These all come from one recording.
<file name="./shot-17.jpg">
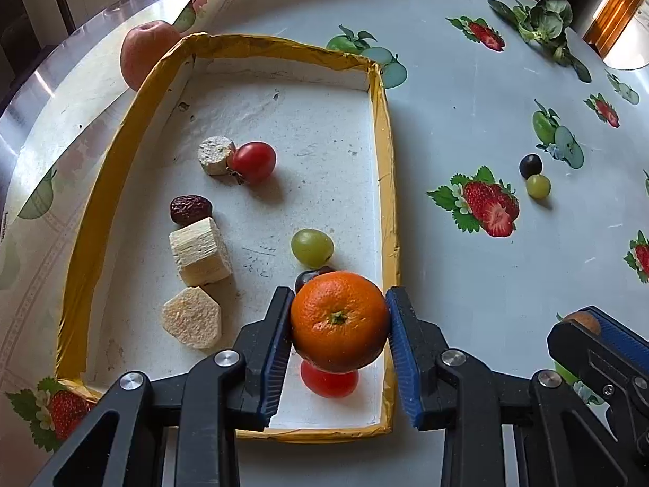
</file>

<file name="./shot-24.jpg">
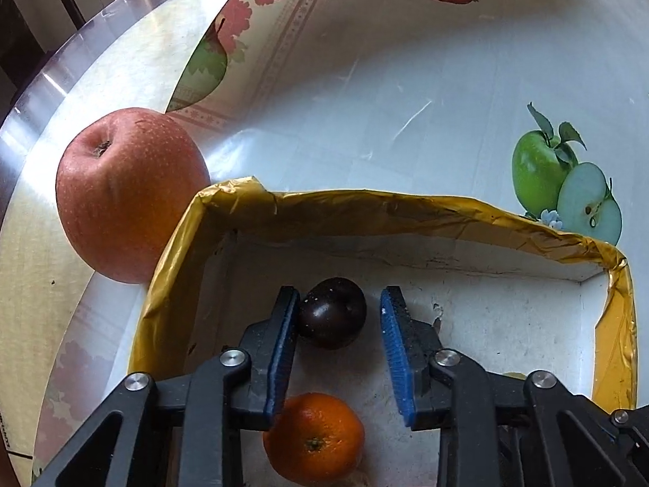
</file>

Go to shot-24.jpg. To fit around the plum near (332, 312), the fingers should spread 2 cm.
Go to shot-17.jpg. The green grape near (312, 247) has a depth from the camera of 20 cm.
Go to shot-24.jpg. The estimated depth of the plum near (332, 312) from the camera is 11 cm.
